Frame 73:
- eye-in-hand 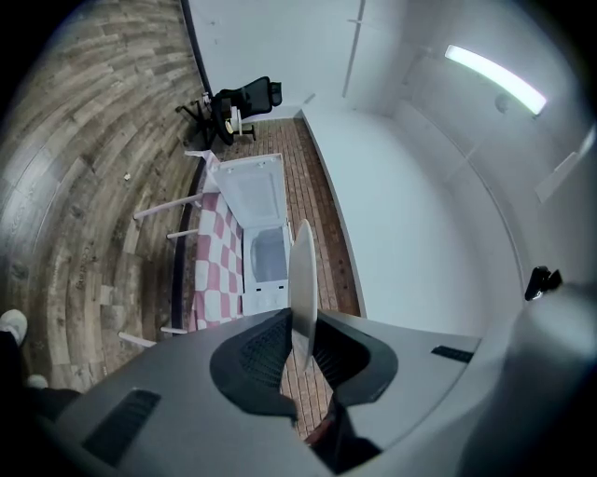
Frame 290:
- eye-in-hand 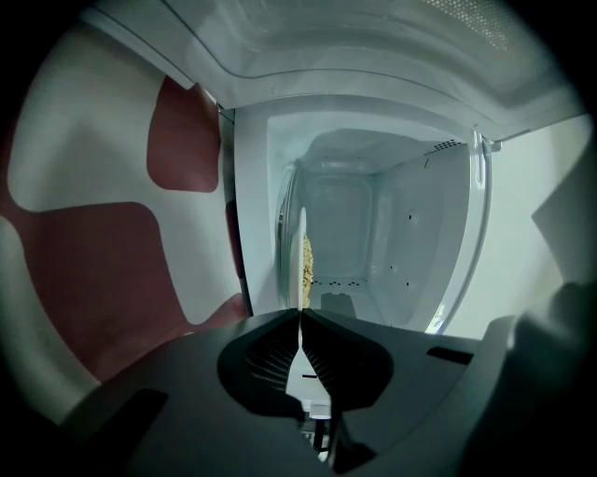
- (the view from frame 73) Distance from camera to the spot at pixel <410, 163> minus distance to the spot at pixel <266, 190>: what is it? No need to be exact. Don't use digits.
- Eighty-three centimetres.
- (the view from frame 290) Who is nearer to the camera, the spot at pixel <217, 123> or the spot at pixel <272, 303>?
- The spot at pixel <217, 123>.
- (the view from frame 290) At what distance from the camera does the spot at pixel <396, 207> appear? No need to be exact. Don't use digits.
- Twenty-four centimetres.
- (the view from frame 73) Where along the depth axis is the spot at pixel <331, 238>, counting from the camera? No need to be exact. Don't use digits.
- One hundred nine centimetres.
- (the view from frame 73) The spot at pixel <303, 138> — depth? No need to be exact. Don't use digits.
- One hundred sixty-one centimetres.
